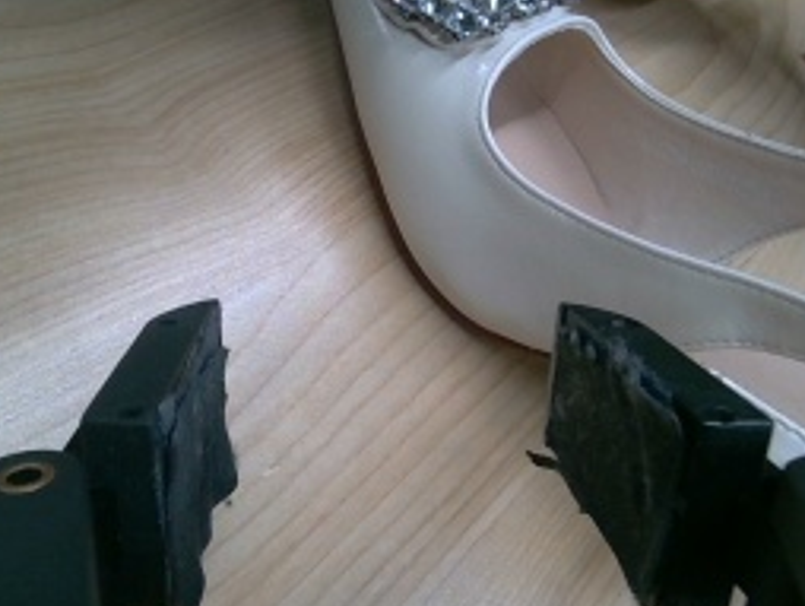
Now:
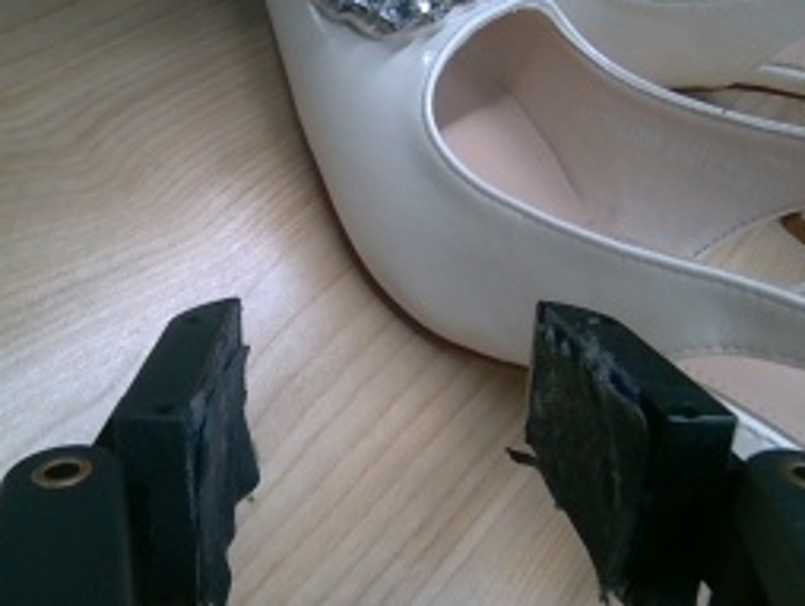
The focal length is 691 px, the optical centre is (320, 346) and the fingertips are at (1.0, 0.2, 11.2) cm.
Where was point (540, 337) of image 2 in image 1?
[563, 339]
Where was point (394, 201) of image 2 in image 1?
[446, 196]
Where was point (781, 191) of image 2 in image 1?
[795, 210]
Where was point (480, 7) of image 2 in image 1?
[533, 25]
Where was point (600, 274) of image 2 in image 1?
[633, 272]
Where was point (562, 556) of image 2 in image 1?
[571, 539]
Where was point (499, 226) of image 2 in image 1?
[543, 225]
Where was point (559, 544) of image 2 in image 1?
[567, 528]
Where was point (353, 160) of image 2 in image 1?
[409, 156]
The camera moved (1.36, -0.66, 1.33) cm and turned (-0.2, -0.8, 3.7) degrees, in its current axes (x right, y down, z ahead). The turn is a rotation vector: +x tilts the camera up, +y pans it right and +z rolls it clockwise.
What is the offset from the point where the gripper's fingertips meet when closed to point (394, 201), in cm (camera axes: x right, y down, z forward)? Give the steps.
In image 1: (446, 196)
Lens distortion: small
Without the rotation = (446, 196) rotated by (0.2, 0.8, -3.7) degrees = (446, 185)
Parallax in x = 446 − 394 = 52 px
Pixels from centre = 446 − 320 = 126 px
Depth = (focal length × move right − pixels from centre × move ahead) / parallax = (691 × 1.36 − 126 × 1.33) / 52 = (939.76 − 167.58) / 52 = 772.18 / 52 = 14.8 cm
Right of the camera = (x − centre x) × depth / focal length = (394 − 320) × 14.8 / 691 = 1.6 cm
Down from the camera = (y − centre y) × depth / focal length = (201 − 346) × 14.8 / 691 = -3.1 cm
From the fingertips = (right, down, depth) − fingertips = (1.6, -3.1, 14.8) − (1.0, 0.2, 11.2) = (0.6, -3.3, 3.6) cm
Between the fingers? no
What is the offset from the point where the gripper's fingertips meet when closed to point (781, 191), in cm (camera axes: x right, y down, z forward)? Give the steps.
In image 1: (795, 210)
Lens distortion: small
Without the rotation = (795, 210) rotated by (0.2, 0.8, -3.7) degrees = (800, 175)
Parallax in x = 800 − 781 = 19 px
Pixels from centre = 800 − 320 = 480 px
Depth = (focal length × move right − pixels from centre × move ahead) / parallax = (691 × 1.36 − 480 × 1.33) / 19 = (939.76 − 638.4) / 19 = 301.36 / 19 = 15.9 cm
Right of the camera = (x − centre x) × depth / focal length = (781 − 320) × 15.9 / 691 = 10.6 cm
Down from the camera = (y − centre y) × depth / focal length = (191 − 346) × 15.9 / 691 = -3.6 cm
From the fingertips = (right, down, depth) − fingertips = (10.6, -3.6, 15.9) − (1.0, 0.2, 11.2) = (9.6, -3.8, 4.7) cm
Between the fingers? no
